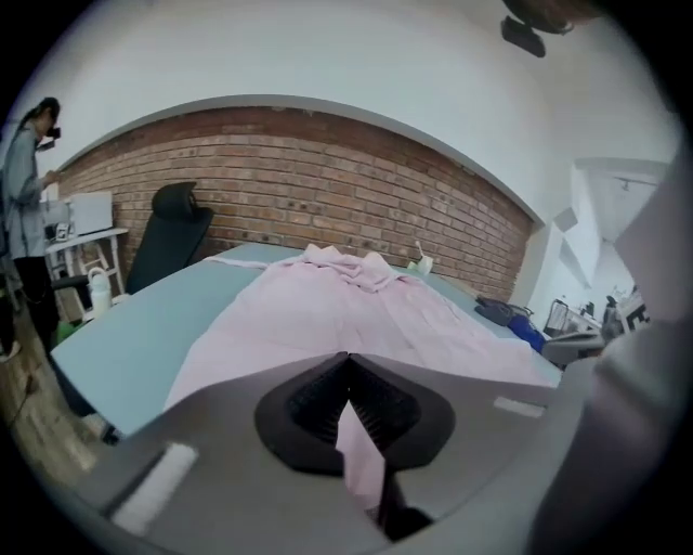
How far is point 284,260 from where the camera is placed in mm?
485

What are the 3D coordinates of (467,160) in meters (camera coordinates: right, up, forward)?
(0.652, 0.616, 0.656)

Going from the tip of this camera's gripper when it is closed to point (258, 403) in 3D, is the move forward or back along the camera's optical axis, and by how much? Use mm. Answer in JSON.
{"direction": "back", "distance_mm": 63}

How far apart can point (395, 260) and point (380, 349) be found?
0.716 metres

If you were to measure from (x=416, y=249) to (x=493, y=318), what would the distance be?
55.3cm

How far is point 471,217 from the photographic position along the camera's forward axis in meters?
0.867

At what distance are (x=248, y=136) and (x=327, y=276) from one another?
0.807 metres

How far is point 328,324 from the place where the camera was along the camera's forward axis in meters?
0.264

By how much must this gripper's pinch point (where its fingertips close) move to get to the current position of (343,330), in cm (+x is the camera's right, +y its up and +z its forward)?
(-1.2, -3.6, 14.9)

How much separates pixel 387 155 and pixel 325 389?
93.7 centimetres

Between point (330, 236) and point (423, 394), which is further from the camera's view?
point (330, 236)

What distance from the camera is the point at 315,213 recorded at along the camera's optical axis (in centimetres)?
75.1

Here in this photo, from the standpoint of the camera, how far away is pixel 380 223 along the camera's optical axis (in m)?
0.810

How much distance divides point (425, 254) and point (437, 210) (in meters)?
0.262

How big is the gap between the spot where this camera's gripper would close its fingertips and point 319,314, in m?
0.184

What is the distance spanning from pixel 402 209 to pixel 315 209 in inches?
17.50

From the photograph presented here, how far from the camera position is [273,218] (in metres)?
0.729

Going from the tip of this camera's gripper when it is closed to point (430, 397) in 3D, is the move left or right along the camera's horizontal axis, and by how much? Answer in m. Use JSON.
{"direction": "right", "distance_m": 0.025}

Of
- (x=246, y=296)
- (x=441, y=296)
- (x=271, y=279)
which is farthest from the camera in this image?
(x=441, y=296)

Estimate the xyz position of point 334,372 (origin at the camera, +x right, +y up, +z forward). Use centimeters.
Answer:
(-0.7, -5.5, 8.4)

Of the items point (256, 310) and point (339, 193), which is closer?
point (256, 310)

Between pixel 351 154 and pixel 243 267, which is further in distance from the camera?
pixel 351 154

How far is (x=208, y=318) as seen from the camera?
20.5 cm

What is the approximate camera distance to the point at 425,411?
44mm

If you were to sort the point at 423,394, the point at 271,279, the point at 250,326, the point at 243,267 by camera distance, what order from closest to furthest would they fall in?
1. the point at 423,394
2. the point at 250,326
3. the point at 271,279
4. the point at 243,267

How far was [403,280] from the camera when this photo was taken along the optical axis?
55.9cm

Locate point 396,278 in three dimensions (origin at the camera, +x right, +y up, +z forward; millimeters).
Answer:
(179, -10, 562)
